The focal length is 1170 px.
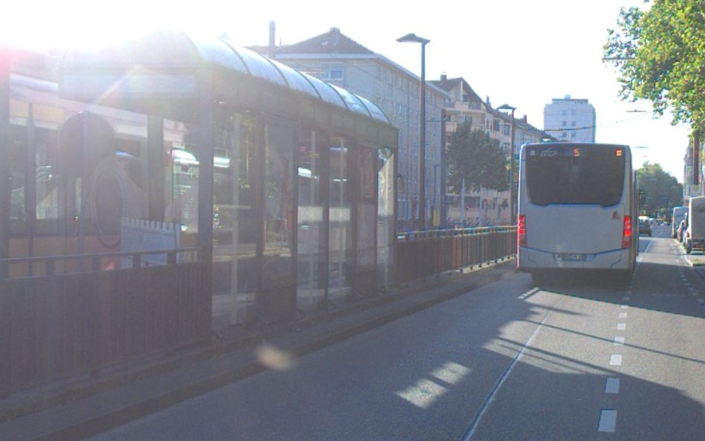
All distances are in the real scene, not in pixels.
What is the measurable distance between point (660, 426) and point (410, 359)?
433cm

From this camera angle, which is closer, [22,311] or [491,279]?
[22,311]

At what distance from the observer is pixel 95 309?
9.22 metres

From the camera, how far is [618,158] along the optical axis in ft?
80.3

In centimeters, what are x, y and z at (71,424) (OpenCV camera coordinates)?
(-181, 126, 786)

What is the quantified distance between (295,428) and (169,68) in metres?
4.46

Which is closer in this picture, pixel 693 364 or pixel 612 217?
pixel 693 364

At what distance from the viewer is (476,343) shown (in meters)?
13.9

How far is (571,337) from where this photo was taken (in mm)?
14869

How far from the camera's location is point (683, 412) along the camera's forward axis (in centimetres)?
911

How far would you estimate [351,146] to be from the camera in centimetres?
1690

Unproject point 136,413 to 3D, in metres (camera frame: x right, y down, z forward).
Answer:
(-1.52, 1.31, 8.55)

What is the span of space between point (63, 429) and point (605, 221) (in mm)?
18405

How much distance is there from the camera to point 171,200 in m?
17.2

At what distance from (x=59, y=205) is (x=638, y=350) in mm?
6973

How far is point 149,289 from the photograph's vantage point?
10136mm

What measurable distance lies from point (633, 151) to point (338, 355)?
1377 centimetres

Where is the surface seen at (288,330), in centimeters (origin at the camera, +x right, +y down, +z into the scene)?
(-72, 119, 1343)

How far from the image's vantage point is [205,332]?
11.4 metres

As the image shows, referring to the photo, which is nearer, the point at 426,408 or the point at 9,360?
the point at 9,360

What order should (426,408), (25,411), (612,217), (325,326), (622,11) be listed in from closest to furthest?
(25,411) < (426,408) < (325,326) < (612,217) < (622,11)

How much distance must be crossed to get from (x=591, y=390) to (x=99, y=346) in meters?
4.23

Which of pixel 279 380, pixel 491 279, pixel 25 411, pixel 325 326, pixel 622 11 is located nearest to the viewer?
pixel 25 411
